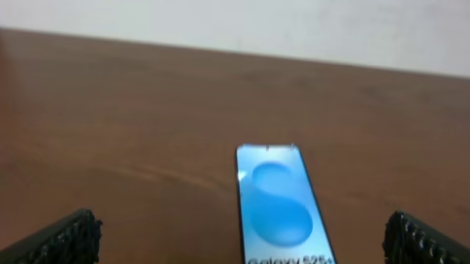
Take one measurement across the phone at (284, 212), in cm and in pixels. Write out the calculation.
Real size ≈ 7.5 cm
Edge pixels: (239, 217), (318, 210)
Apparent size = √((318 - 239)² + (217 - 210)²) = 79 px
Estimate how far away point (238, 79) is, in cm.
52.4
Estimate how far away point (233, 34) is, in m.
0.601
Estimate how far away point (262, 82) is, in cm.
52.4
